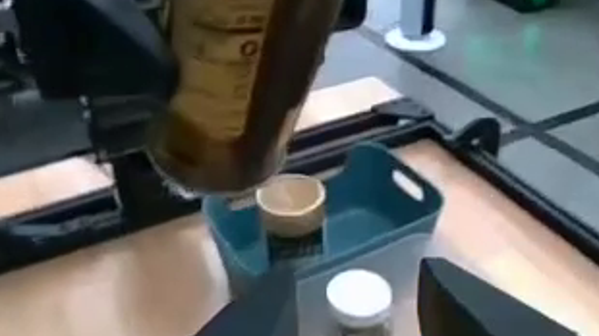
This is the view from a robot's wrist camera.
A straight line from the spot at pixel column 373, row 167 to the blue tray @ column 400, row 188 would be 4 centimeters long.
The distance from the camera to the spot at pixel column 341, row 109 is 90 centimeters.
The camera depth at the spot at pixel column 366, row 62 is 337 centimeters.
From the white-lidded jar @ column 356, row 331 to the tan-lidded jar @ column 292, row 201 it is 15 centimeters.
The distance from the camera to the blue tray @ column 400, row 188 is 64 centimeters.
